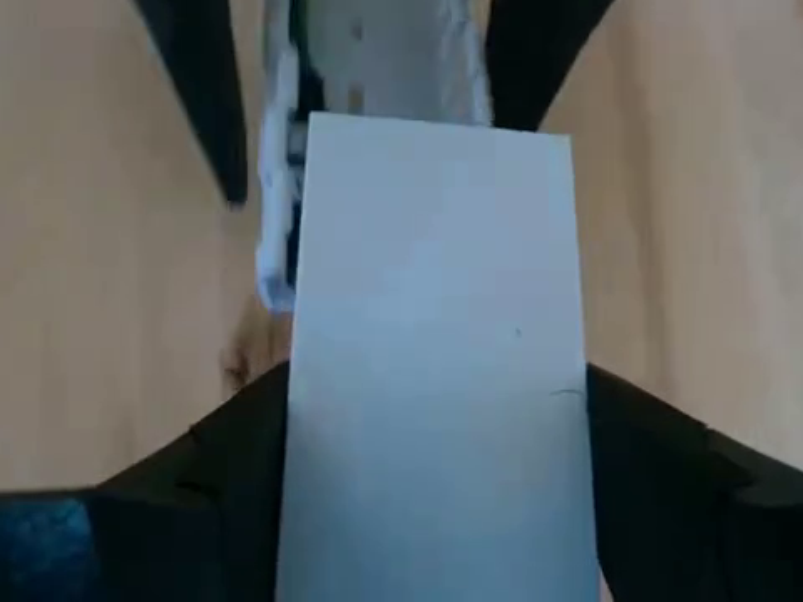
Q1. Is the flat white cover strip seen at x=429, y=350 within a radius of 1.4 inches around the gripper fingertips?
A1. yes

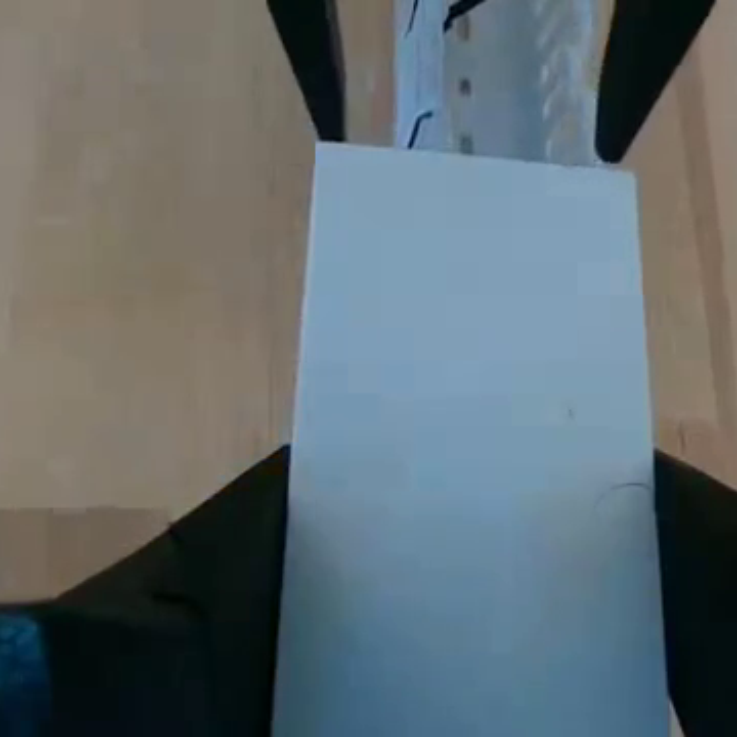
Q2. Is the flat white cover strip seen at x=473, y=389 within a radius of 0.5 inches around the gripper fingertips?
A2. no

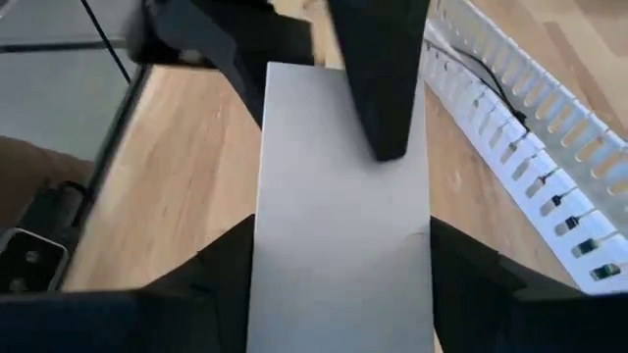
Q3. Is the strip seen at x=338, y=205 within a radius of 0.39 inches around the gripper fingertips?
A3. no

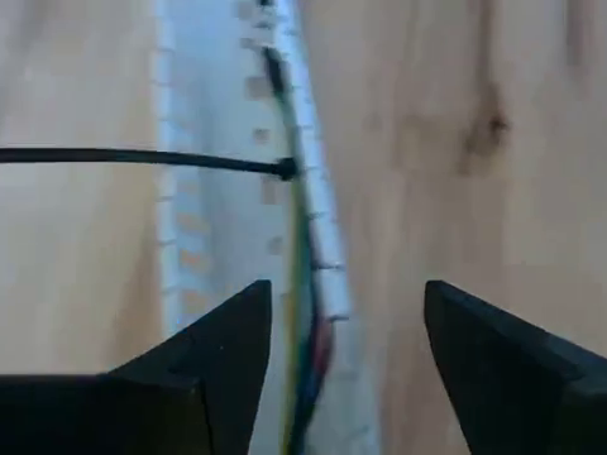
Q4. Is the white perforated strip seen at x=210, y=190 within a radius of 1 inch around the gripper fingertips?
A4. no

